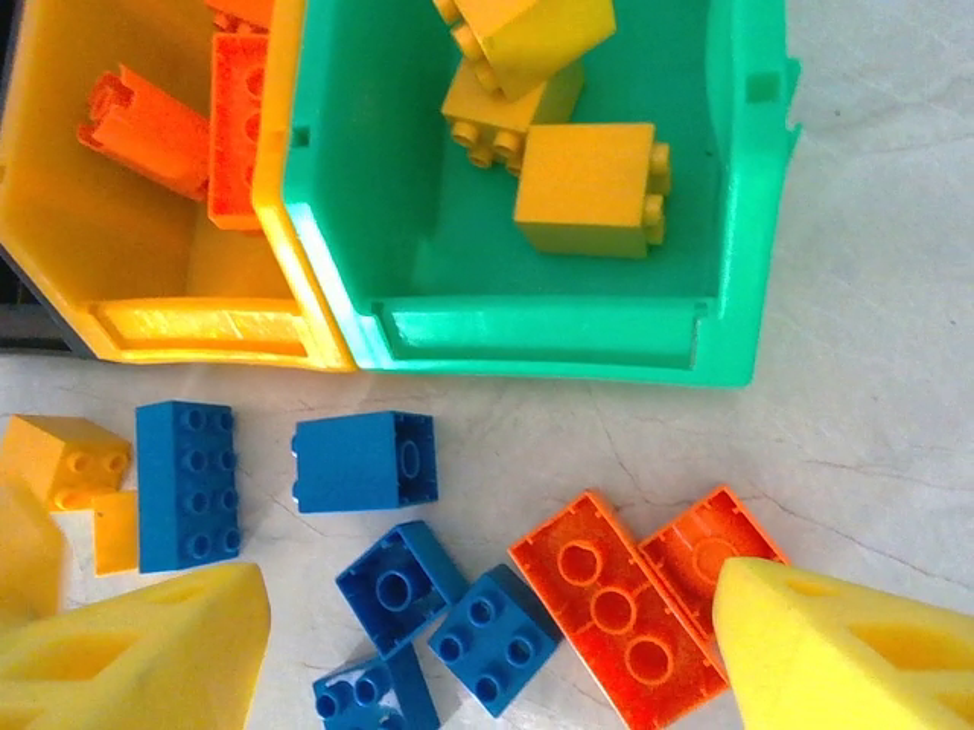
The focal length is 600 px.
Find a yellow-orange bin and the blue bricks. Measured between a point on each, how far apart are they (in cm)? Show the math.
Yellow-orange bin: pixel (198, 327), depth: about 21.4 cm
Blue bricks: pixel (366, 461), depth: about 19.5 cm
Gap across the image: about 7.8 cm
Depth gap = 21.4 - 19.5 = 1.9 cm
Straight-line distance = sqrt(gap across the image^2 + depth gap^2) = sqrt(7.8^2 + 1.9^2) = 8.0 cm
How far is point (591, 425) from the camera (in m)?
0.202
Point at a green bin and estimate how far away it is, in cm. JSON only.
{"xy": [533, 327], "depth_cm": 17.1}
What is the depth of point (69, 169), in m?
0.215
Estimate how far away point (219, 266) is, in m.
0.261
